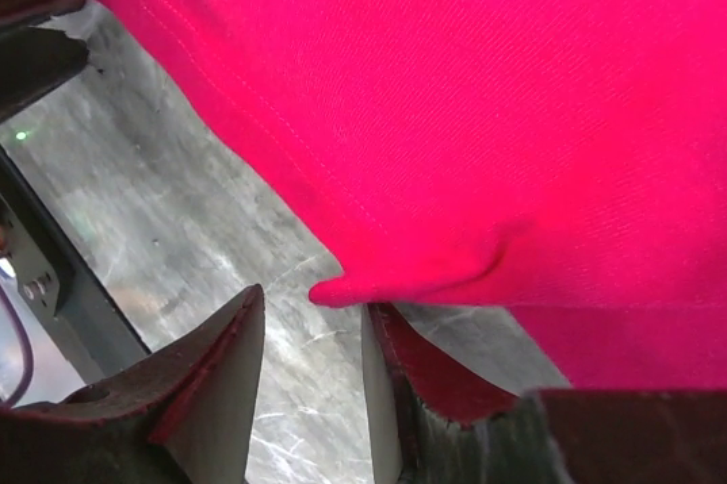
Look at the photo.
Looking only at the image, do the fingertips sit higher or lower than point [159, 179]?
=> Lower.
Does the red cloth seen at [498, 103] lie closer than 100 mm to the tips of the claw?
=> Yes.
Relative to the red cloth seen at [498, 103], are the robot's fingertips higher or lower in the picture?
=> Lower.
